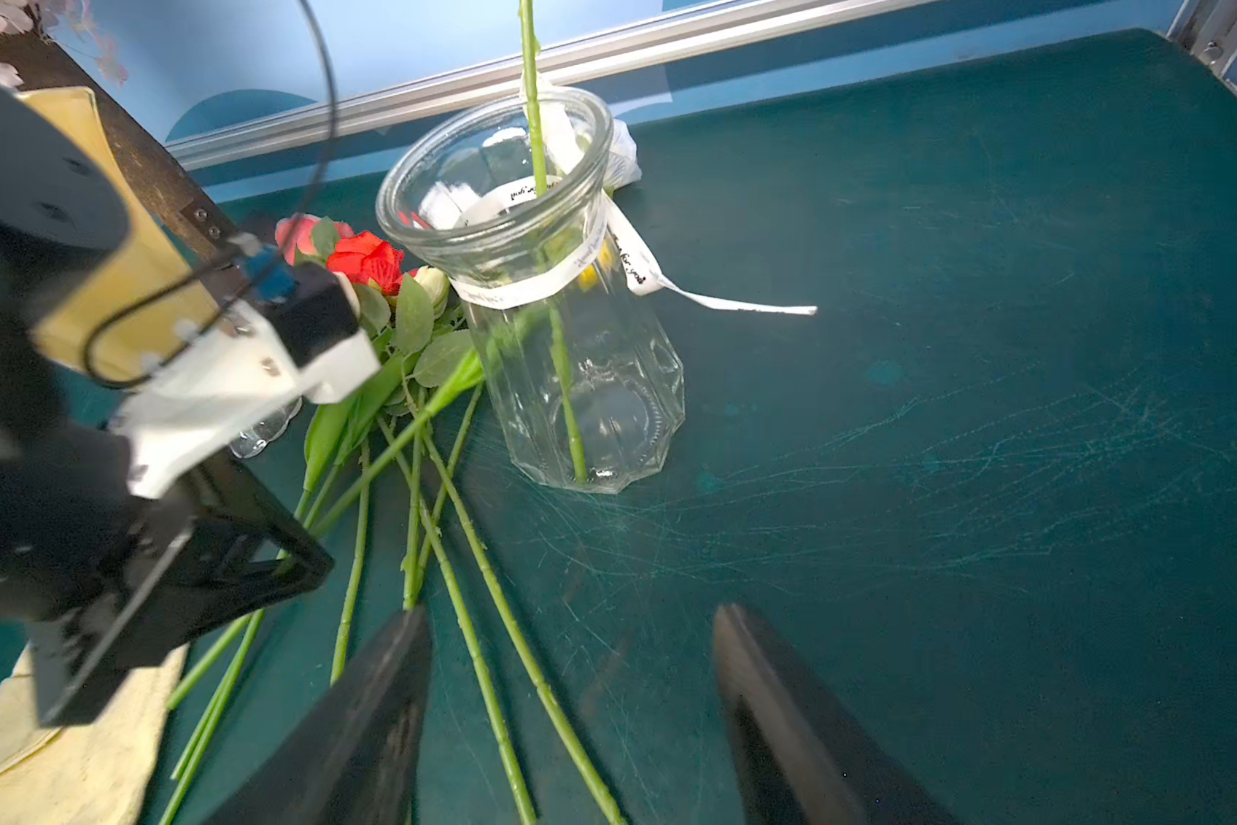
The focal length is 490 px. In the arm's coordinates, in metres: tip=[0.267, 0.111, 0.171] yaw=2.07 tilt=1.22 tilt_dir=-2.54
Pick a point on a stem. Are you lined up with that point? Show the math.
Stem: at (592, 777)
Going straight down, the gripper lands at: (667, 756)
Gap right in the picture ≈ -0.034 m
Gap up in the picture ≈ -0.006 m
Picture right, in the arm's axes = (cos(yaw), sin(yaw)) = (cos(2.07), sin(2.07)) = (-0.479, 0.878)
Picture up, in the arm's axes = (-sin(yaw), cos(yaw)) = (-0.878, -0.479)
Move = gap right · picture right + gap up · picture up = -0.034 · (-0.479, 0.878) + (-0.006) · (-0.878, -0.479) = (0.022, -0.027) m
New position = tip + move = (0.267, 0.111) + (0.022, -0.027) = (0.289, 0.084) m
Distance to move = √(0.022² + (-0.027)²) = 0.035 m
Lined up (within 0.02 m)? 0.035 ≥ 0.02, so no
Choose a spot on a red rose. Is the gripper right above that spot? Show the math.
Red rose: at (364, 257)
Going straight down, the gripper lands at: (667, 756)
Gap right in the picture ≈ -0.209 m
Gap up in the picture ≈ 0.326 m
Picture right, in the arm's axes = (cos(yaw), sin(yaw)) = (cos(2.07), sin(2.07)) = (-0.479, 0.878)
Picture up, in the arm's axes = (-sin(yaw), cos(yaw)) = (-0.878, -0.479)
Move = gap right · picture right + gap up · picture up = -0.209 · (-0.479, 0.878) + 0.326 · (-0.878, -0.479) = (-0.186, -0.340) m
New position = tip + move = (0.267, 0.111) + (-0.186, -0.340) = (0.081, -0.229) m
Distance to move = √((-0.186)² + (-0.340)²) = 0.388 m
Lined up (within 0.02 m)? 0.388 ≥ 0.02, so no
